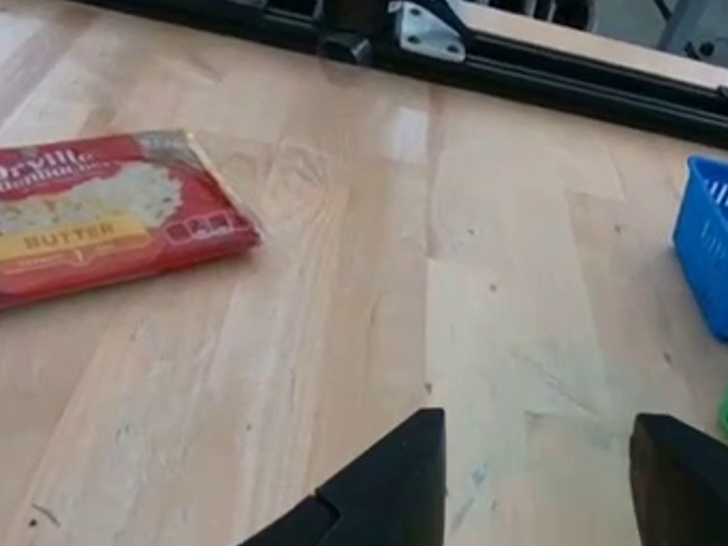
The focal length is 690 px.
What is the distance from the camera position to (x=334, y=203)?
15.84 inches

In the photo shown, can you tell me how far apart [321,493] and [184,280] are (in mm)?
275

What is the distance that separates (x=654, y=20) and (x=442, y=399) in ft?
11.097

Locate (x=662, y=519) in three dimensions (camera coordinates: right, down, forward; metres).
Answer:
(0.039, 0.032, 0.084)

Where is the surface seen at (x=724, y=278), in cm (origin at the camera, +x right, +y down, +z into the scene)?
(19.7, 0.2, 35.3)

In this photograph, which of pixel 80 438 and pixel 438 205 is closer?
pixel 80 438

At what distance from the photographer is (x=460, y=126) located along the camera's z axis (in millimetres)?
493

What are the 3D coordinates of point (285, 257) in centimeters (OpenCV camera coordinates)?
(-3.8, -0.8, 36.2)

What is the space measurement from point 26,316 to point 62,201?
5.7cm

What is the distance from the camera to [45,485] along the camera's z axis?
0.254 metres

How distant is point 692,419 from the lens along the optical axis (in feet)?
1.044

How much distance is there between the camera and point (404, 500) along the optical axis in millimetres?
73

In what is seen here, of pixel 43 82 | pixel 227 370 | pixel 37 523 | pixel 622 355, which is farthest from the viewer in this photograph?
pixel 43 82

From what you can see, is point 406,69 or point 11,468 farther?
point 406,69

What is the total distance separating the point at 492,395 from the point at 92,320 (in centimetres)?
17.6

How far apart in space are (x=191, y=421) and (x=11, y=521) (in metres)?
0.067

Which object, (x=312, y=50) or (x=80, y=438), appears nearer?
(x=80, y=438)

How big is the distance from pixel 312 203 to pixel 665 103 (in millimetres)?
327

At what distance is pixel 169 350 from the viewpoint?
1.005ft

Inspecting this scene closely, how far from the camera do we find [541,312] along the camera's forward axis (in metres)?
0.361

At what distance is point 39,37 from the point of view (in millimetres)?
484

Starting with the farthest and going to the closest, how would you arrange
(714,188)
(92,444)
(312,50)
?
(312,50) → (714,188) → (92,444)

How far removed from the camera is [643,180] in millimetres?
485
